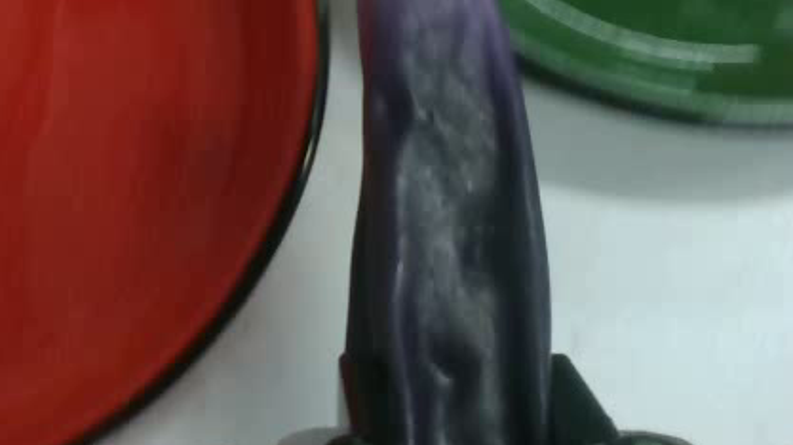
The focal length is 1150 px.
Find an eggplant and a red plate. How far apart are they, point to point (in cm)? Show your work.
Eggplant: pixel (445, 364), depth ~ 16.0 cm
Red plate: pixel (10, 172), depth ~ 31.6 cm
Gap across the image ~ 10.0 cm
Depth gap = 31.6 - 16.0 = 15.6 cm
Straight-line distance = sqrt(gap across the image**2 + depth gap**2) = sqrt(10.0**2 + 15.6**2) = 18.5 cm
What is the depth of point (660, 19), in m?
0.306
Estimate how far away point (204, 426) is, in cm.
29.5
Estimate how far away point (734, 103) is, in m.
0.280
